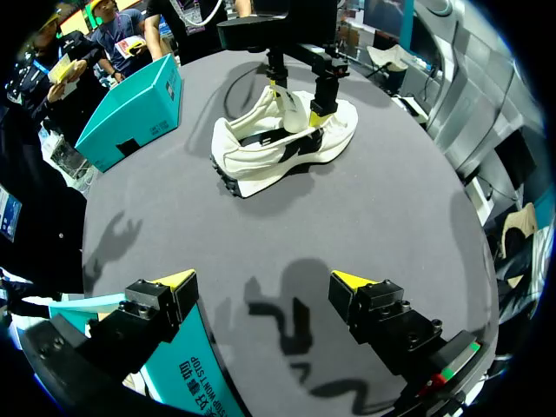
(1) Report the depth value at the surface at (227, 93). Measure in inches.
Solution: 17.4
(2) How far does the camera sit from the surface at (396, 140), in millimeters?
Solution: 326
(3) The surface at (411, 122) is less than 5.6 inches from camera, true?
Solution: no
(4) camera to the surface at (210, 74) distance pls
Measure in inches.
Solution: 20.8
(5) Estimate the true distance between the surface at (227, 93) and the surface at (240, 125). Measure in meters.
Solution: 0.287
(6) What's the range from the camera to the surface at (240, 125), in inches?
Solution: 10.1
